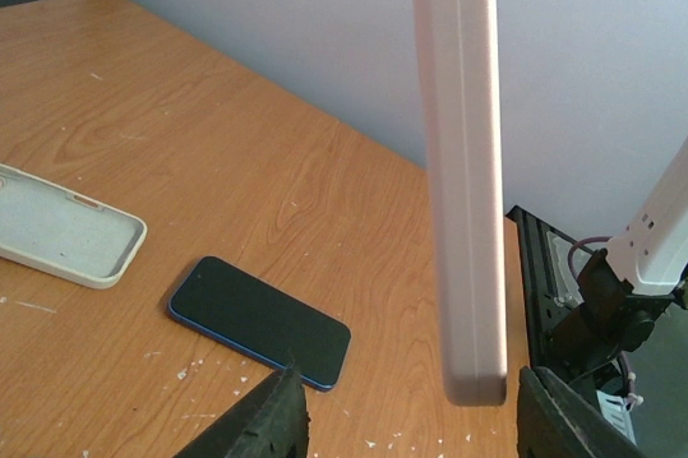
how far is the black phone at (225, 304) from the case at (58, 231) in real life Answer: The distance from the case at (58, 231) to the black phone at (225, 304) is 5.4 in.
Work out how far the case at (58, 231) is from the camera's viewpoint. Answer: The case at (58, 231) sits 14.9 in from the camera.
Can u tell how long the black phone at (225, 304) is Answer: The physical length of the black phone at (225, 304) comes to roughly 5.7 in.
